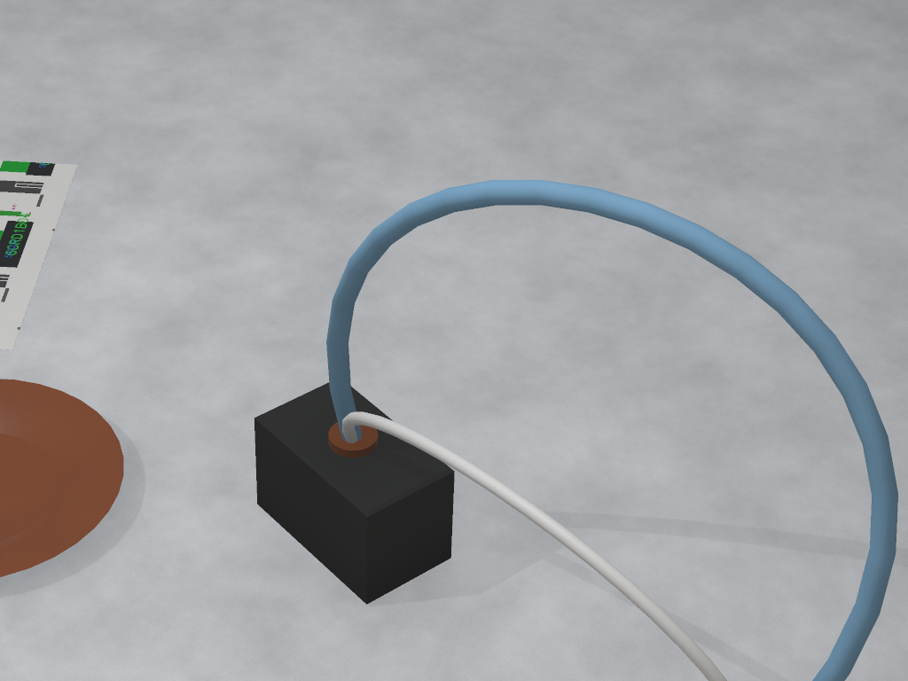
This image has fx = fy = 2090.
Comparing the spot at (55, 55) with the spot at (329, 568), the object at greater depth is the spot at (55, 55).
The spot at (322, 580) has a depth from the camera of 44.7 inches.
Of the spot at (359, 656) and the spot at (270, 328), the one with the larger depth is the spot at (270, 328).
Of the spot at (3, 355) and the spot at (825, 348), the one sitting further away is the spot at (3, 355).
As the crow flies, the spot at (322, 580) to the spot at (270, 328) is 9.0 inches.
